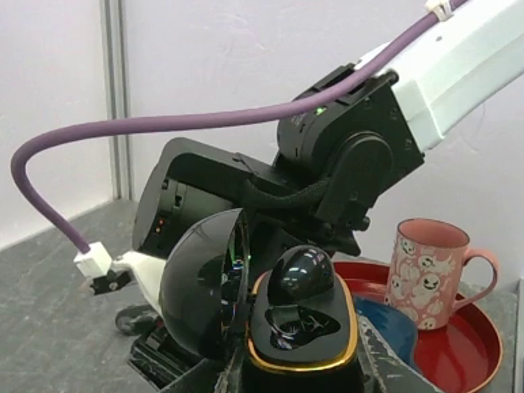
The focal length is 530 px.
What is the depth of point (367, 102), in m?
0.284
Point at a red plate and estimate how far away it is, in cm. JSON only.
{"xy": [460, 359], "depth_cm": 61.4}
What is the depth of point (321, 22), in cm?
77.5
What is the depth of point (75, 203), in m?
0.910
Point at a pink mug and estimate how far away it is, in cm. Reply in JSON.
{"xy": [433, 253], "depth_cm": 60.6}
